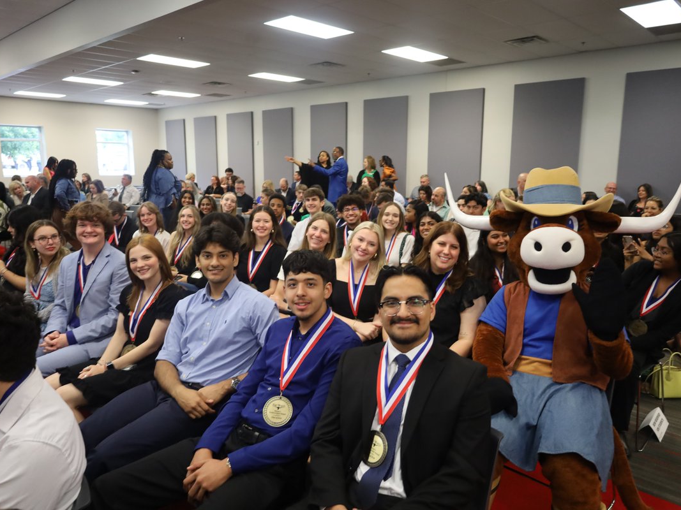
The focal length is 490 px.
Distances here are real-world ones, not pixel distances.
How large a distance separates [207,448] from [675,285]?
2.87m

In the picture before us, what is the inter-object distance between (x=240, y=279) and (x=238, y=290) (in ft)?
5.14

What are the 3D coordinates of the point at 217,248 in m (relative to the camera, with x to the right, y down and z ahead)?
(-0.62, -0.03, 2.45)

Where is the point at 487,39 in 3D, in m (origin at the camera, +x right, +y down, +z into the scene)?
(2.13, -3.12, 7.08)

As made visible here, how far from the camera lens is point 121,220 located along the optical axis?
207 inches

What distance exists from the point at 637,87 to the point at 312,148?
7149 millimetres

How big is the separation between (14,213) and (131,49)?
4.51 m

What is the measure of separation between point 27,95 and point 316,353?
15.5m

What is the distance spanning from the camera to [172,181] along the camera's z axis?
7073mm

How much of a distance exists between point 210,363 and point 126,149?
54.4 feet

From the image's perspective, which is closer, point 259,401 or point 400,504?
point 400,504

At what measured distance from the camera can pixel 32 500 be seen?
48.9 inches

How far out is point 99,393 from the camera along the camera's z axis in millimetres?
2460

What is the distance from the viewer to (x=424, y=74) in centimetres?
1005

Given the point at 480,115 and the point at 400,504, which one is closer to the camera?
the point at 400,504

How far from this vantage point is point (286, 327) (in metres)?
2.15

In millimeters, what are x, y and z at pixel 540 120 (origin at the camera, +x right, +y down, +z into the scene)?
(3491, -2340, 8519)

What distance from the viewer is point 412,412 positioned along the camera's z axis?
1.58 meters

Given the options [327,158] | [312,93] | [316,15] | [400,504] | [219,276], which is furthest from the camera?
[312,93]

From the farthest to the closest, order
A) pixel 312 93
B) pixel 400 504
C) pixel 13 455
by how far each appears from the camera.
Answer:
pixel 312 93 > pixel 400 504 > pixel 13 455

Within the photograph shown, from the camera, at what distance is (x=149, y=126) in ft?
56.3

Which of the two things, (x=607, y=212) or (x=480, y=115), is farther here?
(x=480, y=115)

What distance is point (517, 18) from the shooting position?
601 centimetres
